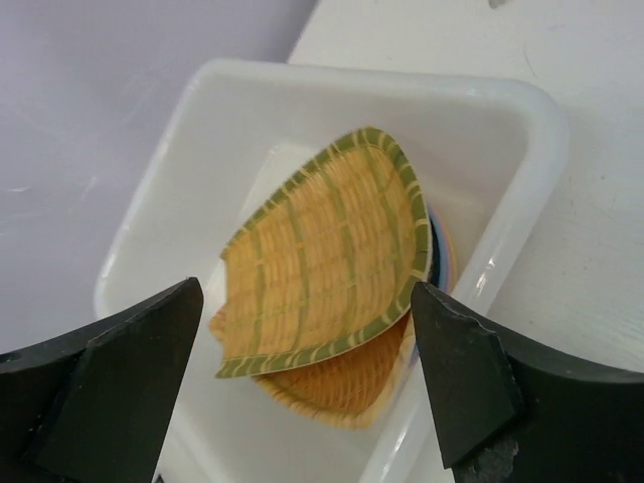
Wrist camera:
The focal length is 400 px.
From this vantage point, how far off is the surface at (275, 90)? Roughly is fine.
about 376 millimeters
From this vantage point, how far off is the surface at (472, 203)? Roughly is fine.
about 324 millimeters
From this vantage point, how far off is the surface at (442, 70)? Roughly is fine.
about 388 millimeters
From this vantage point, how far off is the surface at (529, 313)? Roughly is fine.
about 288 millimeters
